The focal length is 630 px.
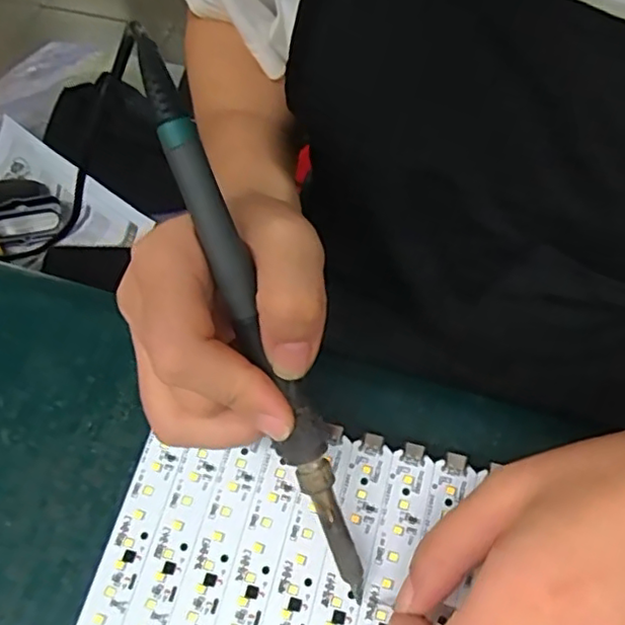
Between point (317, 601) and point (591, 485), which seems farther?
point (317, 601)

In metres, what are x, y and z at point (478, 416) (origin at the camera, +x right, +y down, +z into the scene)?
(0.075, 0.047, 0.281)

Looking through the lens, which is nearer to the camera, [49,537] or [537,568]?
[537,568]

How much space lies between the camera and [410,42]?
9.44 inches

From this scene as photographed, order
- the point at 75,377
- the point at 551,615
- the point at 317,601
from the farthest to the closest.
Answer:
1. the point at 75,377
2. the point at 317,601
3. the point at 551,615

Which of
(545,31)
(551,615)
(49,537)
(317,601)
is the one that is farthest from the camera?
(49,537)

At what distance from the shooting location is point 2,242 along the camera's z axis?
824 millimetres

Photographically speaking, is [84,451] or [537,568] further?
[84,451]

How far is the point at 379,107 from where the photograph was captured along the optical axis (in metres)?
0.264

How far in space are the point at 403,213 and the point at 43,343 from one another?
0.622ft

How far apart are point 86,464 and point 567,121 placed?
9.52 inches

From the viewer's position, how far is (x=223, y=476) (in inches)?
10.28

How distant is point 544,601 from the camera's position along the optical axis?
0.165 metres

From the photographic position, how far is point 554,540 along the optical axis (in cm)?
17.4

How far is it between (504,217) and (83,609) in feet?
0.762

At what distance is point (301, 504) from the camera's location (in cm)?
25.3

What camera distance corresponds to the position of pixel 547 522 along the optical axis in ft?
0.592

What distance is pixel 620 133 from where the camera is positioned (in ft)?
0.712

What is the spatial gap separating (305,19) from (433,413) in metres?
0.174

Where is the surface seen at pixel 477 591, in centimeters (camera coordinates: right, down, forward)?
(4.7, 7.9, 17.8)

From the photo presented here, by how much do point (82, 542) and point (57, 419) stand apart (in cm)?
6.0

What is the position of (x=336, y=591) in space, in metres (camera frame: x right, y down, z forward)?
(0.009, 0.106, 0.237)

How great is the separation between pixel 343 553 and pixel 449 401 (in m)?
0.092
